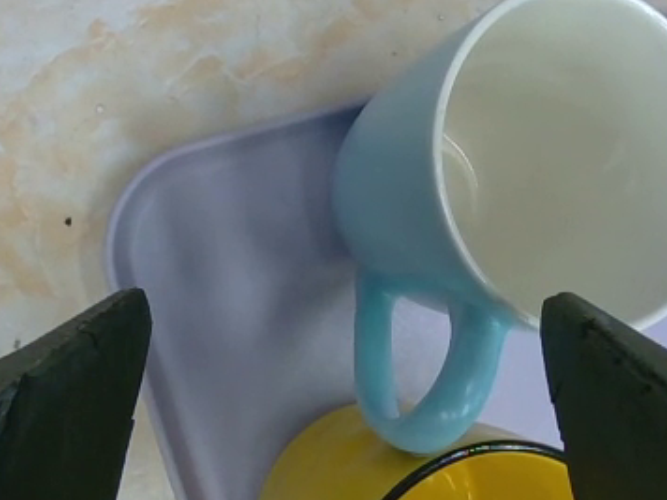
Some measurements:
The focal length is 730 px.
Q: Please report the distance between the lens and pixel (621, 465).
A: Approximately 107 mm.
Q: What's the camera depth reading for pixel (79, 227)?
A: Approximately 227 mm.
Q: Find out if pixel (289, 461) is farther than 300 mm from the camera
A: Nope.
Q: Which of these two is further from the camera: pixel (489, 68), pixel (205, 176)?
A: That would be pixel (205, 176).
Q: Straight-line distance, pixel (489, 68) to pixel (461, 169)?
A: Around 58 mm, point to point.
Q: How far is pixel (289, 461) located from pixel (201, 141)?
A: Straight line: 104 mm.
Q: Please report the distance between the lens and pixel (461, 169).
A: I'd say 259 mm.
